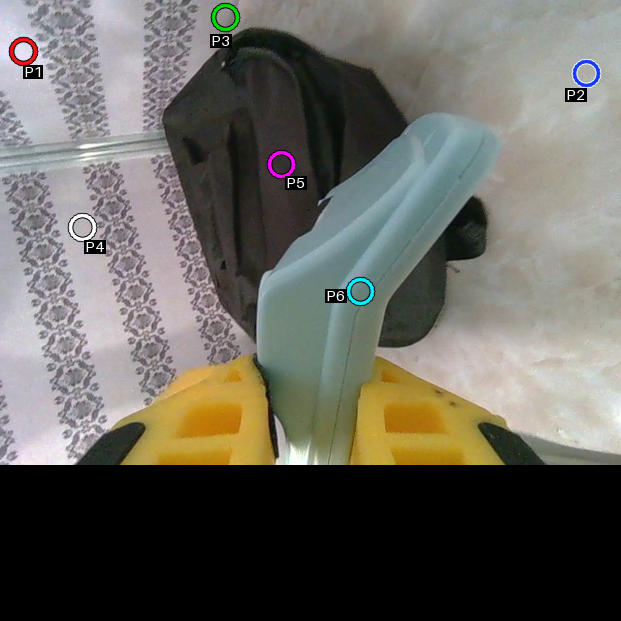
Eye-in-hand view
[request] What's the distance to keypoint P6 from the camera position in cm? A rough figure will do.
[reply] Its depth is about 7 centimeters.
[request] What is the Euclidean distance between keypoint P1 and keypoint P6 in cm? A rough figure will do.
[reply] About 64 centimeters, straight-line.
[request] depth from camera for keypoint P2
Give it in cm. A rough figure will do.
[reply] Roughly 18 centimeters.
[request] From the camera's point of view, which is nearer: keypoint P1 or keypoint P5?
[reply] It looks like keypoint P5 is nearer.
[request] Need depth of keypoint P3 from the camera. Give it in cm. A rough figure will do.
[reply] 55 centimeters.
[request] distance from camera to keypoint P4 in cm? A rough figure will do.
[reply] It's roughly 75 centimeters from the lens.
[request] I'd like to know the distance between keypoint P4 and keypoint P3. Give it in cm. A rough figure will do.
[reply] My estimate is 49 centimeters.
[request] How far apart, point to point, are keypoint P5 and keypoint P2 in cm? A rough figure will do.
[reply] 17 centimeters
